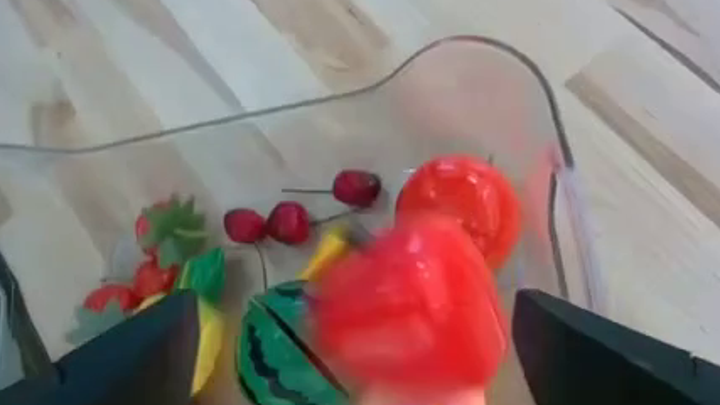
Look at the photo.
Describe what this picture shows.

A gripper is over a clear container of colorful toy fruit on a light wooden surface, with a blurred red item between its dark fingers.

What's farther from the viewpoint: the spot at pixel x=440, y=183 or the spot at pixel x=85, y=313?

spot at pixel x=85, y=313

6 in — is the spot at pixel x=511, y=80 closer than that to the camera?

No.

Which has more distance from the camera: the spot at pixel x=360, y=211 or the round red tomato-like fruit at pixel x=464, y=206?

spot at pixel x=360, y=211

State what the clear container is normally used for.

Holding or storing things.

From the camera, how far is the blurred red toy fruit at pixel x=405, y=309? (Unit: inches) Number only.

7.6

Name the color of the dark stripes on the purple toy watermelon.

Black, but the watermelon is green, not purple.

